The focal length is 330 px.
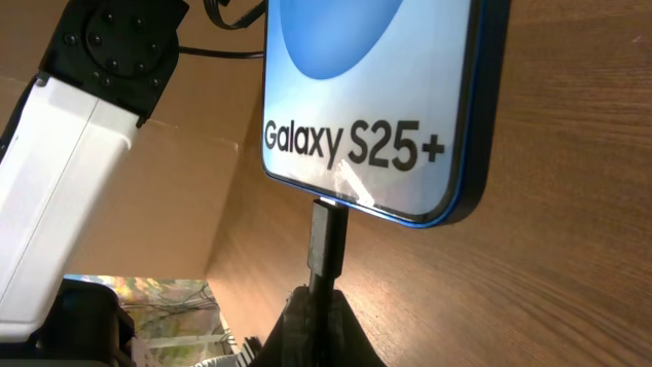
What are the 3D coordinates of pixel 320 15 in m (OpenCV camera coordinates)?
(-0.001, -0.040, 0.079)

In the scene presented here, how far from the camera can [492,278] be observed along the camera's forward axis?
0.323m

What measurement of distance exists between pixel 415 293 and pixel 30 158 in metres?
0.368

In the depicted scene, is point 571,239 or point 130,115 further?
point 571,239

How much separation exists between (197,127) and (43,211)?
2.173ft

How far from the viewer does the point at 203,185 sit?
0.885m

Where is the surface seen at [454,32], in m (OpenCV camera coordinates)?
(0.020, -0.023, 0.051)

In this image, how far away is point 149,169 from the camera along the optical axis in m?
0.810

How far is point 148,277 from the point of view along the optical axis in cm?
88.9

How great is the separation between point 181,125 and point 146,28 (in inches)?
26.69

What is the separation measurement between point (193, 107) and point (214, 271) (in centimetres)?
43.5

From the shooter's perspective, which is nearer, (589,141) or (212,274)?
(589,141)

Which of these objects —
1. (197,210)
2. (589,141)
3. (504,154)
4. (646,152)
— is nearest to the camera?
(646,152)

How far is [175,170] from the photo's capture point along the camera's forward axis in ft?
2.756

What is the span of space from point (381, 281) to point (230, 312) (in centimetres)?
47.7

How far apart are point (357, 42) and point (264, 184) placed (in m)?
0.702

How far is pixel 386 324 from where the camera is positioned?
41.2cm

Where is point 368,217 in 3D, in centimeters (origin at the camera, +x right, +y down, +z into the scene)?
(6.0, 4.8, 47.3)

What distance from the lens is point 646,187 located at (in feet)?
0.812

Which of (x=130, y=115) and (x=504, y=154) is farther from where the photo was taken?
(x=504, y=154)

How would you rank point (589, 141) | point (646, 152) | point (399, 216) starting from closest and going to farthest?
point (399, 216) → point (646, 152) → point (589, 141)

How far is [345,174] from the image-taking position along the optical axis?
73mm

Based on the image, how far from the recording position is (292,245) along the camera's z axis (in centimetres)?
61.6
